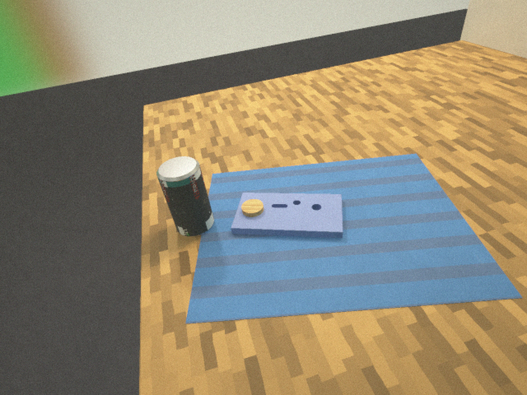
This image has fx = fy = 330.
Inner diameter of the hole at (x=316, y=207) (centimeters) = 1.7 cm
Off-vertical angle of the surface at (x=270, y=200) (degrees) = 89°
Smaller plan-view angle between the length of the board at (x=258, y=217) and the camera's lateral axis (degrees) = 9°
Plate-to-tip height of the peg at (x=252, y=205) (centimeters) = 0.9 cm
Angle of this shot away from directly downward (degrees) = 52°
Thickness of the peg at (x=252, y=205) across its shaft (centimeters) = 3.8 cm
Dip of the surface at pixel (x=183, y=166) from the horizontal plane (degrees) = 0°
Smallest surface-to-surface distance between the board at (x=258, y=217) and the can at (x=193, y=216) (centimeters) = 3.7 cm
